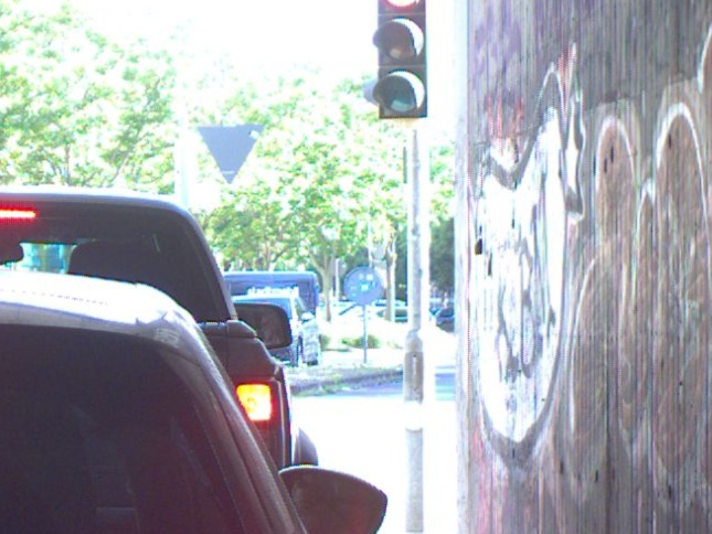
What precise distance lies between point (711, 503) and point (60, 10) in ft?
221

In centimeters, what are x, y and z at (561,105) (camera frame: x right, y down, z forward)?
(74, -58, 1382)

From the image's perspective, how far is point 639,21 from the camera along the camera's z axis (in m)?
12.0

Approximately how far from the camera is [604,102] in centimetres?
1280

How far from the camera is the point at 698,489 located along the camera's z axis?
10962 millimetres

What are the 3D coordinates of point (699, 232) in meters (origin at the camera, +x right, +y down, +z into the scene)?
(0.98, -0.10, 10.97)

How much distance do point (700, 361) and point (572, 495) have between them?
2.68m

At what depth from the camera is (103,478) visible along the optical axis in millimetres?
4693

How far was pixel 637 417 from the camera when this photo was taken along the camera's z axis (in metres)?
12.1

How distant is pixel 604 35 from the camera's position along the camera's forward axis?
1280 centimetres

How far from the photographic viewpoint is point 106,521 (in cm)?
461

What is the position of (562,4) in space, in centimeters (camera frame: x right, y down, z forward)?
(75, -94, 1383)

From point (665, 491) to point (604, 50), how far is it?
1.82 m

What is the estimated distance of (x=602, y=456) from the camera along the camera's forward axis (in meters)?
12.8

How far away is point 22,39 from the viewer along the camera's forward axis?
77221mm
